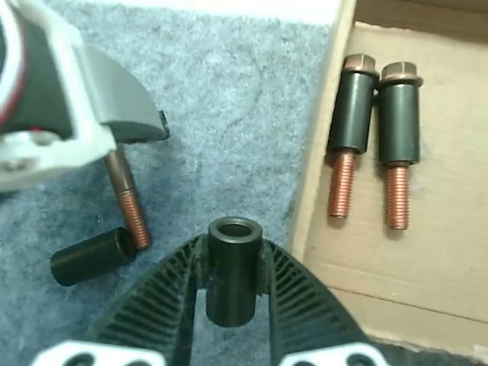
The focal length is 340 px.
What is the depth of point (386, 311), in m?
0.16
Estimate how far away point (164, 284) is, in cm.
9.9
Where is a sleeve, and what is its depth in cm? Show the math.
Position in the image: (232, 270)
Opposite edges: (225, 326), (236, 217)
Size in the image = sqrt((236 - 225)^2 + (326 - 217)^2) = 110 px
Actual size: about 3.9 cm
Depth = focal length * actual size / size in the image = 340 * 3.9 / 110 = 12.1 cm
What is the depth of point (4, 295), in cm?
17.5
